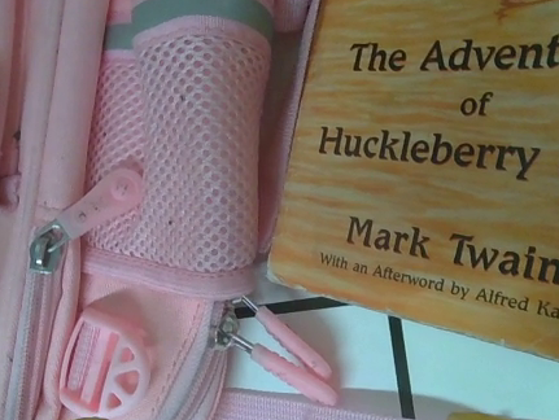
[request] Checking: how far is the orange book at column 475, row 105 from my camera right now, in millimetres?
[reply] Approximately 129 mm
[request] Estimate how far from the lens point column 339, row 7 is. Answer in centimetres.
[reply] Approximately 15.6 cm
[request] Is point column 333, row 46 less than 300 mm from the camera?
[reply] Yes
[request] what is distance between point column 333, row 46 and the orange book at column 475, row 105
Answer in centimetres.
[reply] Approximately 4.7 cm
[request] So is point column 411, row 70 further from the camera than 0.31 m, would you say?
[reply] No
